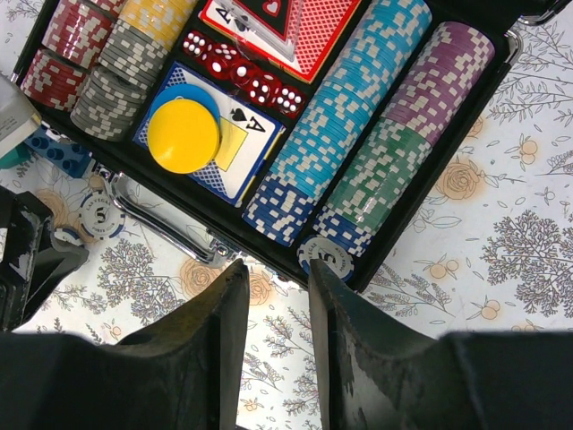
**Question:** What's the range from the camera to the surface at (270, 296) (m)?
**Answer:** The depth is 0.303 meters.

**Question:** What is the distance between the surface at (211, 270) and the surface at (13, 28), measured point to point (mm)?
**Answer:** About 258 millimeters apart.

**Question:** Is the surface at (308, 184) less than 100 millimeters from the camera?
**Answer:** no

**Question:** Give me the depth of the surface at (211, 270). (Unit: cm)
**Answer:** The camera is 30.7 centimeters from the surface at (211, 270).

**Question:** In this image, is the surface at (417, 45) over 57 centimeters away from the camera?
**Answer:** no

